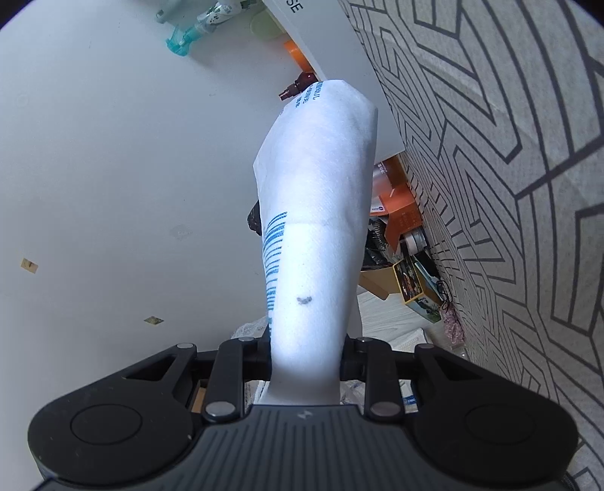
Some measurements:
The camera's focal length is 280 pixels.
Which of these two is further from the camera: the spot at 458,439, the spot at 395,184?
I think the spot at 395,184.

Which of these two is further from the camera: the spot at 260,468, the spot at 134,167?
I think the spot at 134,167.

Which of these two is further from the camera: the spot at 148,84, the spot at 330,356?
I think the spot at 148,84.

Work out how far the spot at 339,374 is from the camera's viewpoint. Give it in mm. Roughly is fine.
100 millimeters from the camera.

